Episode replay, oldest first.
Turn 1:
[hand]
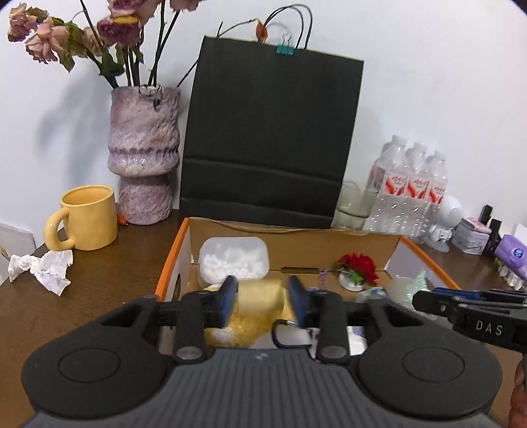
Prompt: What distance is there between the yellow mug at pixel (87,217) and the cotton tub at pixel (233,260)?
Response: 23.4 cm

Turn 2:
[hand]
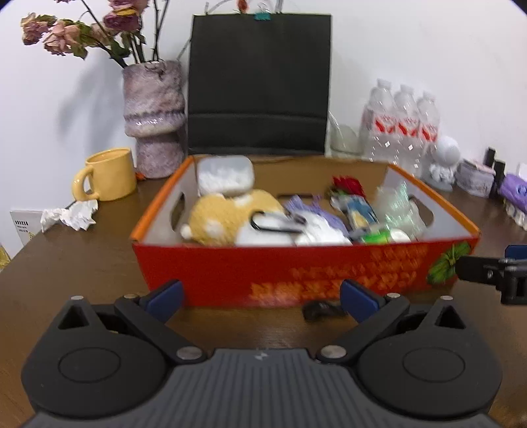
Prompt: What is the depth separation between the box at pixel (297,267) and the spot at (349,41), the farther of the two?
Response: 23.4 cm

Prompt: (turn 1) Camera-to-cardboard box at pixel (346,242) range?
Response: 34.1 cm

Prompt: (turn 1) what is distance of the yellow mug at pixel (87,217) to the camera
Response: 29.0 cm

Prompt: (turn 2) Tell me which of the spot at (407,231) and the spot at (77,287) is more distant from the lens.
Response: The spot at (407,231)

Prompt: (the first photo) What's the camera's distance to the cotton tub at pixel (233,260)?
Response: 23.3 cm

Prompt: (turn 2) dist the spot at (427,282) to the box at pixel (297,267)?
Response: 14.8 cm

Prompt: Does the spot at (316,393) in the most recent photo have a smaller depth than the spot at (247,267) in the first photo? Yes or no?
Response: Yes

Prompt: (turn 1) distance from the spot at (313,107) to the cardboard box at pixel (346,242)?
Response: 20.5 cm

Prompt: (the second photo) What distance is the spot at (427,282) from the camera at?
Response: 20.3 cm

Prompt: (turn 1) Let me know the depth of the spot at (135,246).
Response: 34.8 cm

